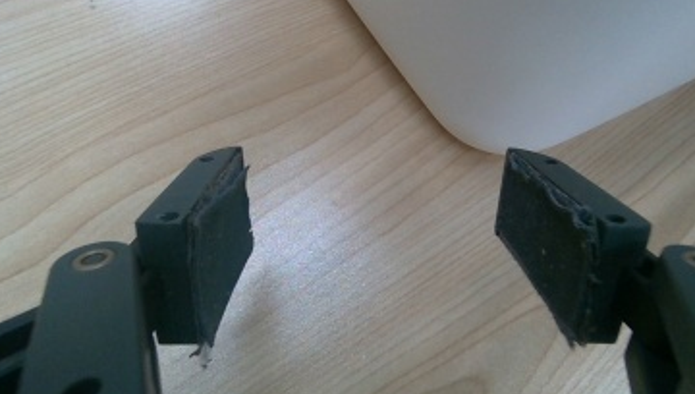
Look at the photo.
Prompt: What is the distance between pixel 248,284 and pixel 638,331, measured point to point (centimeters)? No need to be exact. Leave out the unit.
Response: 11

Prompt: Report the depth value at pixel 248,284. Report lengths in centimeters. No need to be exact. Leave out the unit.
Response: 14

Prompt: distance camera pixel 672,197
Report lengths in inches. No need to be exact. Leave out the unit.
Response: 7

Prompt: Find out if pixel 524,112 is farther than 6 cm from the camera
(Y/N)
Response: Y

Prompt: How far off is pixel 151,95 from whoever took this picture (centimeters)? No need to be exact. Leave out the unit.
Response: 16

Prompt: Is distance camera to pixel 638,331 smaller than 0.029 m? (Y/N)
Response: N

